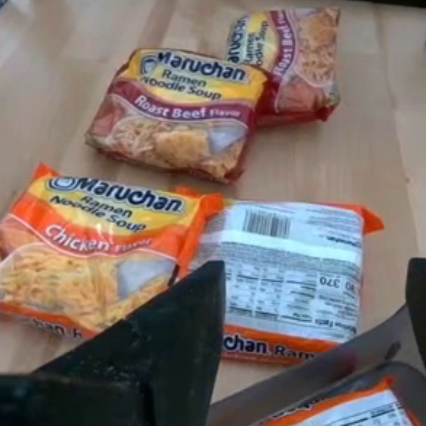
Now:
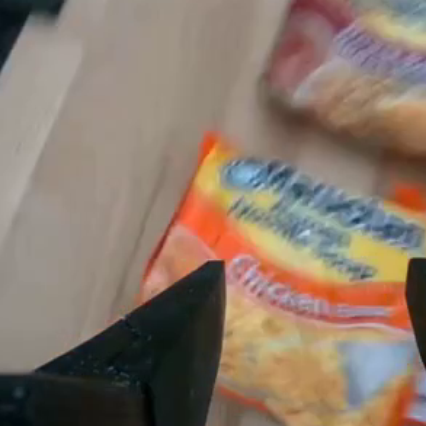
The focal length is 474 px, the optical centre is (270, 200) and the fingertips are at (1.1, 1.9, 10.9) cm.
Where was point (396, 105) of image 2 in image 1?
[169, 136]
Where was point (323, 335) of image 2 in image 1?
[105, 261]
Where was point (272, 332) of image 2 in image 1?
[72, 268]
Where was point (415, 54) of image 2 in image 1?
[180, 107]
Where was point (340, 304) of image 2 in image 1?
[119, 245]
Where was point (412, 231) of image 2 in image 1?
[172, 203]
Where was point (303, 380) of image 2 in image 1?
[90, 291]
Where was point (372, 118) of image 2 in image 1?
[156, 145]
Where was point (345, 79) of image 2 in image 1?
[137, 125]
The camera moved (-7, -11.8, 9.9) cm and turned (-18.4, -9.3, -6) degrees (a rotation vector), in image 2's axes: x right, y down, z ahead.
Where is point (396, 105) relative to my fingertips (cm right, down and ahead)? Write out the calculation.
Same point in image 1: (169, 136)
Lens distortion: small
Corrected for the turn = (169, 136) rotated by (18.4, 9.3, 6) degrees = (258, -36)
Shift in y = -36 - 105 = -141 px
Pixels from centre = -36 - 200 = -236 px
Depth = (focal length * move down - pixels from centre * move ahead) / shift = (474 * (-11.8) - (-236) * 9.9) / (-141) = (-5593.2 - (-2336.4)) / (-141) = -3256.8 / (-141) = 23.1 cm
Right of the camera = (x - centre x) * depth / focal length = (396 - 270) * 23.1 / 474 = 6.1 cm
Down from the camera = (y - centre y) * depth / focal length = (105 - 200) * 23.1 / 474 = -4.6 cm
From the fingertips = (right, down, depth) - fingertips = (6.1, -4.6, 23.1) - (1.1, 1.9, 10.9) = (5.0, -6.5, 12.2) cm
Would the fingertips close on that exact spot? no
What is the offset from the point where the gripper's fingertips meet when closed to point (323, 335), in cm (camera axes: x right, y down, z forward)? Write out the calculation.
Same point in image 1: (105, 261)
Lens distortion: small
Corrected for the turn = (105, 261) rotated by (18.4, 9.3, 6) degrees = (189, 95)
Shift in y = 95 - 335 = -240 px
Pixels from centre = 95 - 200 = -105 px
Depth = (focal length * move down - pixels from centre * move ahead) / shift = (474 * (-11.8) - (-105) * 9.9) / (-240) = (-5593.2 - (-1039.5)) / (-240) = -4553.7 / (-240) = 19.0 cm
Right of the camera = (x - centre x) * depth / focal length = (323 - 270) * 19.0 / 474 = 2.1 cm
Down from the camera = (y - centre y) * depth / focal length = (335 - 200) * 19.0 / 474 = 5.4 cm
From the fingertips = (right, down, depth) - fingertips = (2.1, 5.4, 19.0) - (1.1, 1.9, 10.9) = (1.0, 3.5, 8.1) cm
Would the fingertips close on that exact spot? no
